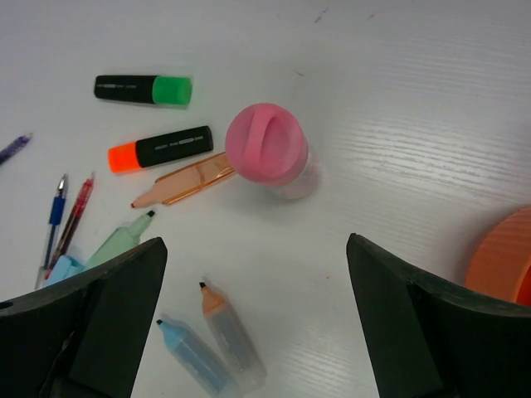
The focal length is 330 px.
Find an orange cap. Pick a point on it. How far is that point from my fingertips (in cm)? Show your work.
Where the fingertips would meet: pixel (255, 243), depth ≈ 14.9 cm
Orange cap: pixel (122, 157), depth ≈ 31.1 cm
Forward = object depth - fingertip depth = 31.1 - 14.9 = 16.2 cm
Right of the fingertips ≈ -13.3 cm
Down from the fingertips ≈ -6.1 cm
Distance = sqrt(forward^2 + right^2 + down^2) = sqrt(16.2^2 + (-13.3)^2 + (-6.1)^2) = 21.8 cm
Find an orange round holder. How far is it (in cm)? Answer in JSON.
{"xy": [499, 274], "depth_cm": 18.7}
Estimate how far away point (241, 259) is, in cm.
29.4
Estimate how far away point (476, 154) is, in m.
0.252
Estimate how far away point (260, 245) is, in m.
0.290
